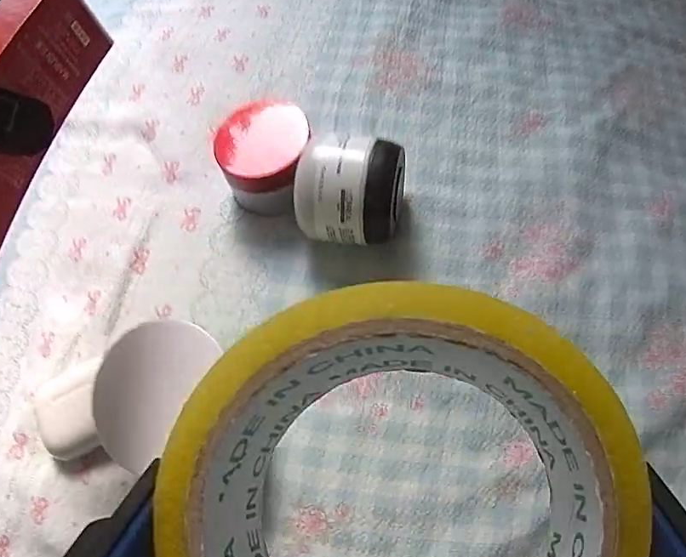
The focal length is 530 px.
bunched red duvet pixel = can't see any bunched red duvet
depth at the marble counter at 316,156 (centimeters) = can't see any marble counter
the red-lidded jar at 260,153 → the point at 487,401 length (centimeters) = 17.1
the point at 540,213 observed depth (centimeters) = 28.1
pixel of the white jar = 345,194
